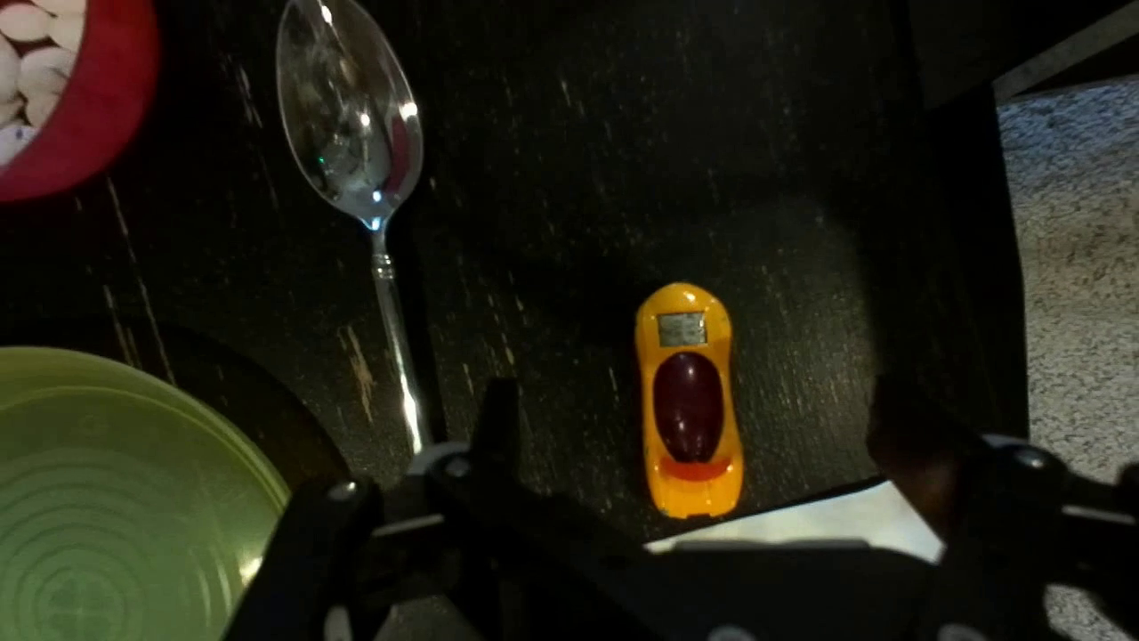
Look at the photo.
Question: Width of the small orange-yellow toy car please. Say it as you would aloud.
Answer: three centimetres

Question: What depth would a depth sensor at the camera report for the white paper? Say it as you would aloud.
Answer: twenty-two centimetres

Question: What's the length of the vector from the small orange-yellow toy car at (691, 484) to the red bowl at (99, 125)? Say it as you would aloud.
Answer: twenty-one centimetres

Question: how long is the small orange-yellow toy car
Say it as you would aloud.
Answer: seven centimetres

